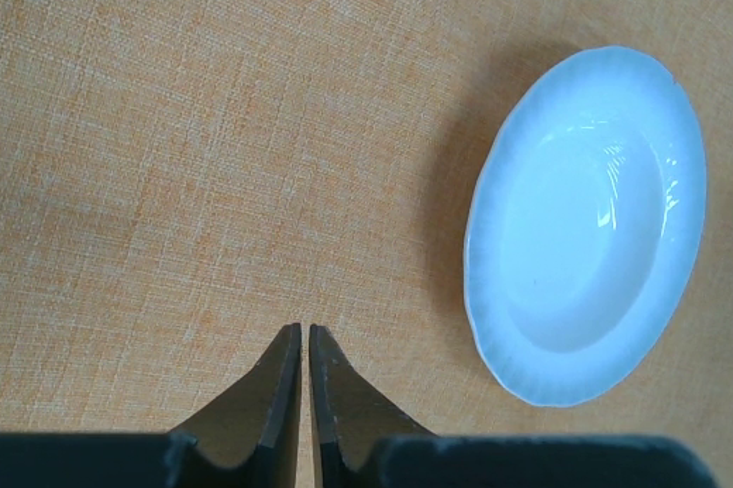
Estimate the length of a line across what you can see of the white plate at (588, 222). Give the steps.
Physical size ≈ 19.8 cm
Edge pixels: (533, 403), (635, 51)
Apparent size = √((635 - 533)² + (403 - 51)²) = 366 px
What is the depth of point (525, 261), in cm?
32.5
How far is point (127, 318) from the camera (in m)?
0.23
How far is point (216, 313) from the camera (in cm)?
24.2
